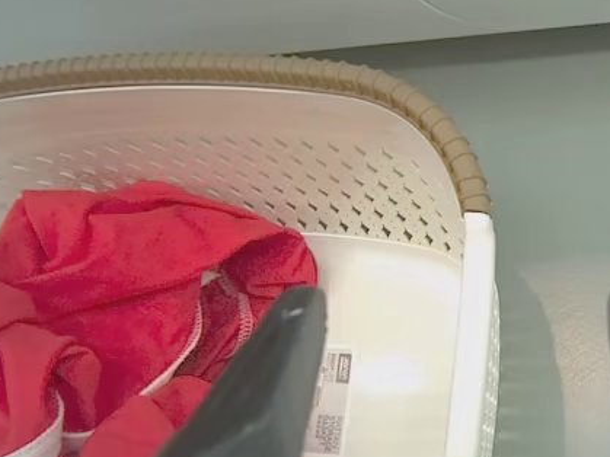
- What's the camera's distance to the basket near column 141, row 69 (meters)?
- ~0.318m.
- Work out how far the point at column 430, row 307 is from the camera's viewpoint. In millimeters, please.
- ~352mm.
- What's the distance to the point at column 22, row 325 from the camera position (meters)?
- ~0.323m.
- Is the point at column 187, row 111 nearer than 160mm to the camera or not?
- No.
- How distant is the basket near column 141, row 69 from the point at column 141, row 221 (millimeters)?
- ~68mm.
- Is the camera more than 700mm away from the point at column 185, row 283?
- No.
